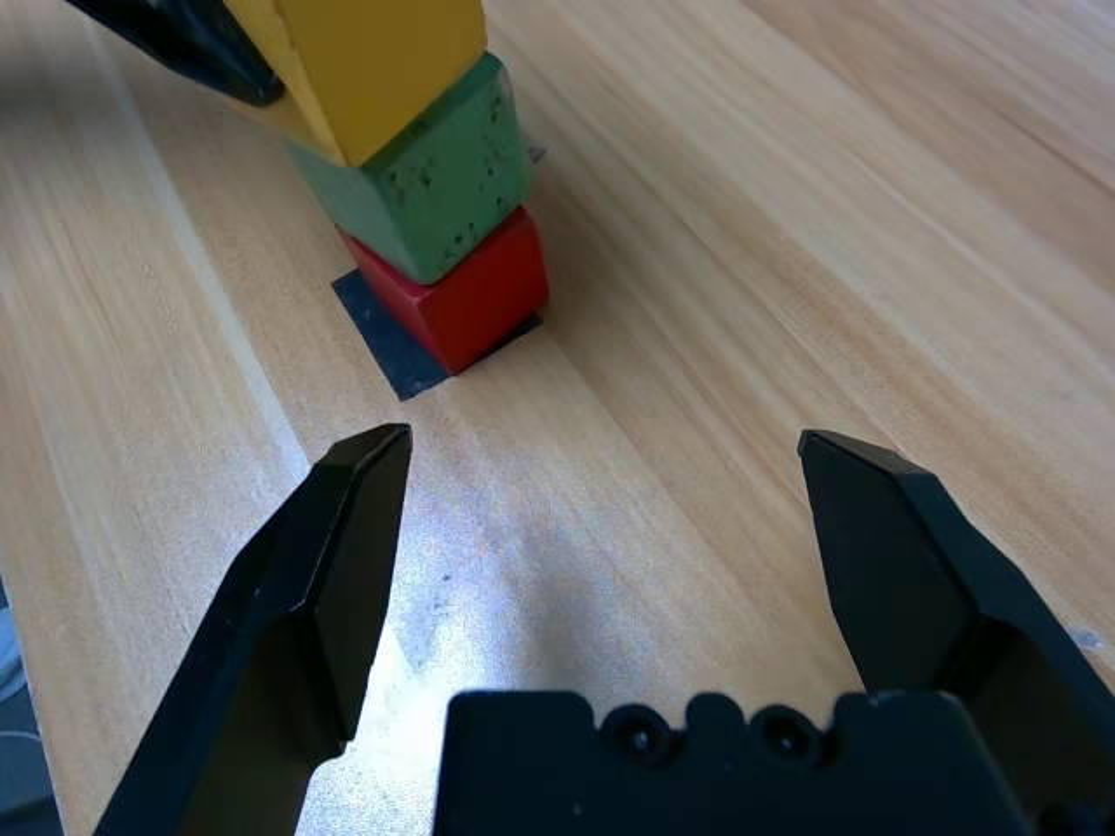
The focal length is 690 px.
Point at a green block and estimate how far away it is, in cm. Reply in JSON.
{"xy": [427, 173], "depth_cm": 15.0}
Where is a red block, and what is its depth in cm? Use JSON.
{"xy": [464, 295], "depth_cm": 18.4}
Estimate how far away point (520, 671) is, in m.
0.167
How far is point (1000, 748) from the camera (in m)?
0.079
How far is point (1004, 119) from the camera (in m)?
0.221
